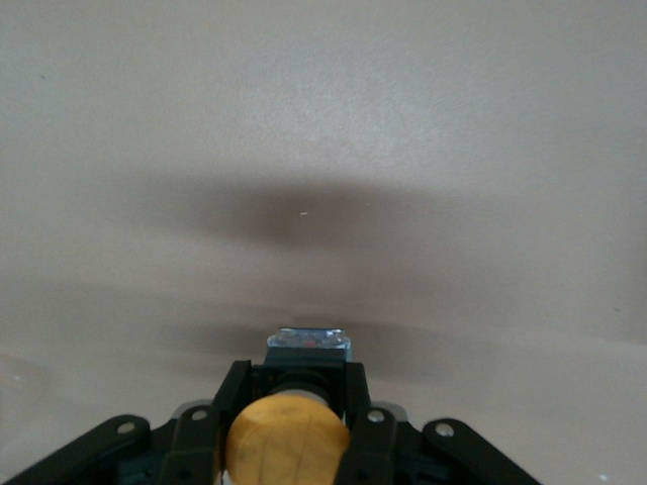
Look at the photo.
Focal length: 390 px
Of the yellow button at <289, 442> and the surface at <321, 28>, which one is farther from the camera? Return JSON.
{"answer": "surface at <321, 28>"}

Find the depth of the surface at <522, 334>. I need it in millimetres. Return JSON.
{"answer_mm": 214}

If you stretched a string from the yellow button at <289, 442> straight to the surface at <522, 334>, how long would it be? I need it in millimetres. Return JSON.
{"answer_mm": 154}

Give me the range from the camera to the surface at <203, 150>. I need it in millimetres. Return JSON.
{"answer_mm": 198}

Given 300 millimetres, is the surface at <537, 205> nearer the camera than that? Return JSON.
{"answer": true}

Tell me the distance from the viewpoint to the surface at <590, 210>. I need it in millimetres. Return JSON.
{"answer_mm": 201}

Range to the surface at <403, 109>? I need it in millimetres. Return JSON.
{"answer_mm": 193}

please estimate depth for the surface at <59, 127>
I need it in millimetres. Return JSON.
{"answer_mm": 197}

